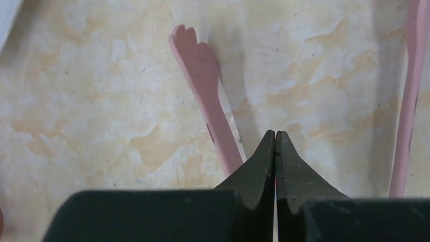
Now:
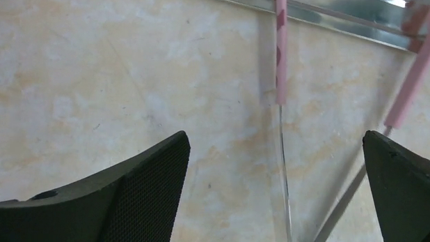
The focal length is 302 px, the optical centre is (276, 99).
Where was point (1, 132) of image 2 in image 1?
[77, 71]
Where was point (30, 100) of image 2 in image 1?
[96, 42]
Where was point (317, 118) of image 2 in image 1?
[372, 74]
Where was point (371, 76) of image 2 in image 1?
out of view
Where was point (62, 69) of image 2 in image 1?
[119, 13]
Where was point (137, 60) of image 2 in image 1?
[179, 3]
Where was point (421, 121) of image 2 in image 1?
out of view
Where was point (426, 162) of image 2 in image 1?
on the gripper
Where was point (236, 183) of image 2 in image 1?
hidden
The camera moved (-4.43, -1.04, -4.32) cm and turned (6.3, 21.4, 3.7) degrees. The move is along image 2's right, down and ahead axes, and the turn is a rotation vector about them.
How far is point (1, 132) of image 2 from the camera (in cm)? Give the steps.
Same point in image 1: (77, 71)
Lens distortion: too large to triangulate
Estimated depth ≈ 20.8 cm
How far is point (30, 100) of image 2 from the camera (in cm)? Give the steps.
Same point in image 1: (96, 42)
Lens distortion: small
With the camera's turn undone = (96, 42) rotated by (-6.3, -21.4, -3.7) degrees = (-112, 81)
Disparity in x = -112 − 30 = -142 px
Pixels from centre = -112 − 276 = -388 px
Depth = (focal length × move right − pixels from centre × move ahead) ÷ disparity = (302 × (-4.43) − (-388) × (-4.32)) ÷ (-142) = (-1337.86 − 1676.16) ÷ (-142) = -3014.02 ÷ (-142) = 21.2 cm
